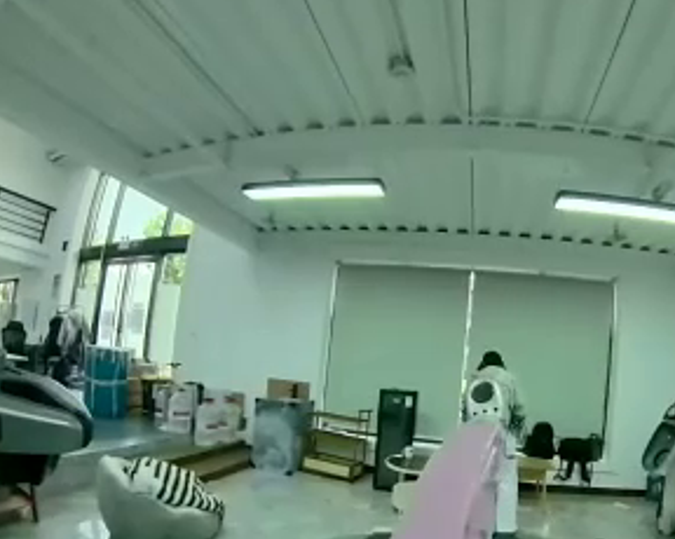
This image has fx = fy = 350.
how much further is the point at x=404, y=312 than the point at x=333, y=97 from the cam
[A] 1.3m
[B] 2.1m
B
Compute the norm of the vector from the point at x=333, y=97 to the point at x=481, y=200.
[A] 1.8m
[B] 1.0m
A
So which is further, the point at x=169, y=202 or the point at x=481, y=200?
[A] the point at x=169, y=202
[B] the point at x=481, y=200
A
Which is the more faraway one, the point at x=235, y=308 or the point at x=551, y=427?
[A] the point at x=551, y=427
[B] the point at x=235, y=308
B
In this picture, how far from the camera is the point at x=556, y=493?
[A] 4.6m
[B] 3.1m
B
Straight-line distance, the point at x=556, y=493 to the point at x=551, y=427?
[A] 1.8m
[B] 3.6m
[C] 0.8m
C
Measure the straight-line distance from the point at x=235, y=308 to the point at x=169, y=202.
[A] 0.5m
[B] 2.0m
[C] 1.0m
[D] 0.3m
B
